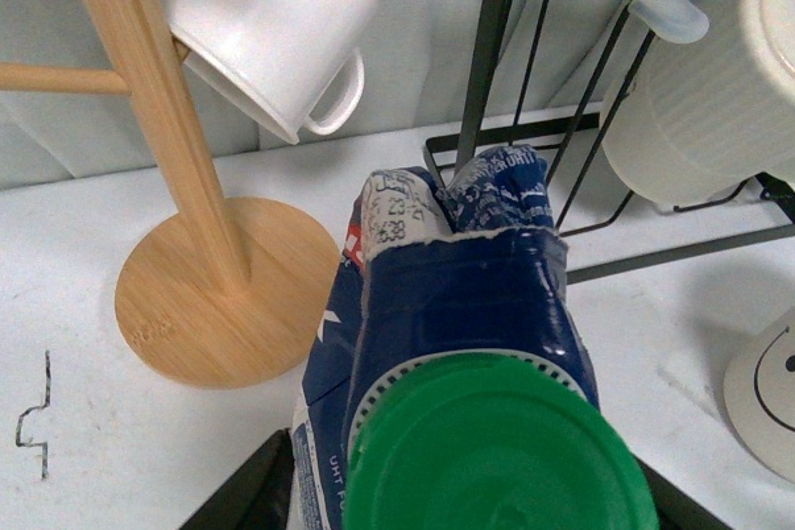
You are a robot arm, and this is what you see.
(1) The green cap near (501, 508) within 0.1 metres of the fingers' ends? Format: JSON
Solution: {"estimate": true}
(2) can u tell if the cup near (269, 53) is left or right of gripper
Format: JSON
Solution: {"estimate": "left"}
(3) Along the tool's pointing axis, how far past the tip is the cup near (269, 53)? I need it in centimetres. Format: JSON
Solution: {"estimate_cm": 13.0}
